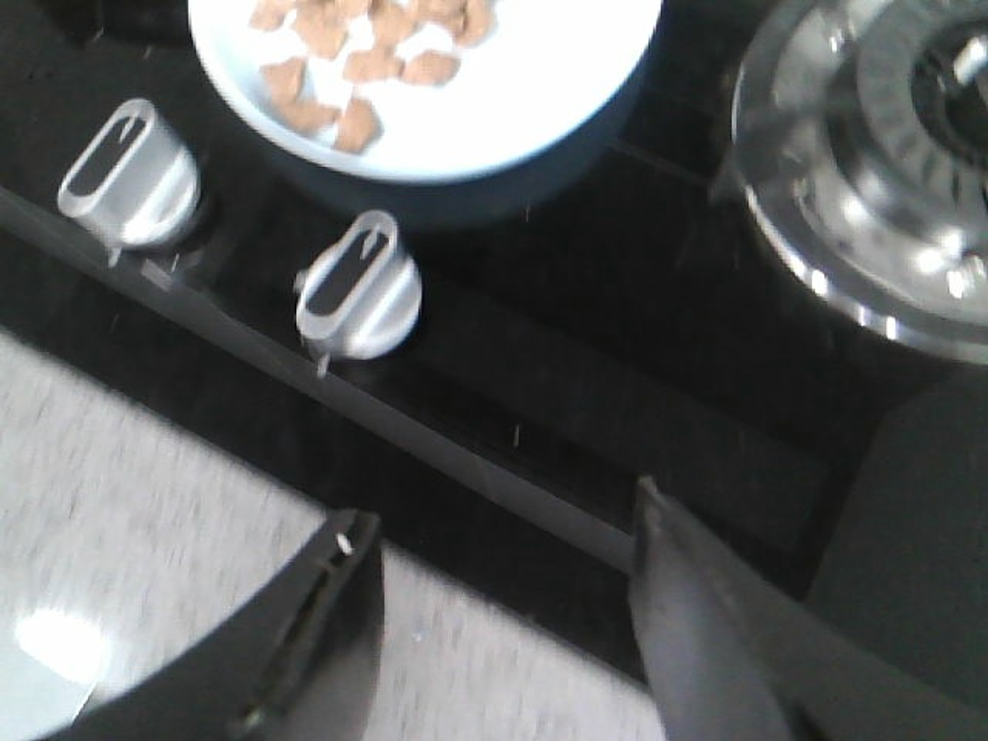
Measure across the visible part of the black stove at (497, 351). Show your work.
Real size ≈ 31.6 cm
Endpoints: (53, 351), (920, 351)
Size in the image = 920 − 53 = 867 px
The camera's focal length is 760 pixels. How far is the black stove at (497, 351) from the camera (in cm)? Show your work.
Distance = focal length × real size / size in the image = 760 × 31.6 / 867 = 27.7 cm
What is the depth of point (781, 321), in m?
0.27
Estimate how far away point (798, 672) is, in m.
0.07
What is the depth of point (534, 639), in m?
0.25
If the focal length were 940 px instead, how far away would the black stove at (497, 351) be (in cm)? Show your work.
Distance = focal length × real size / size in the image = 940 × 31.6 / 867 = 34.3 cm
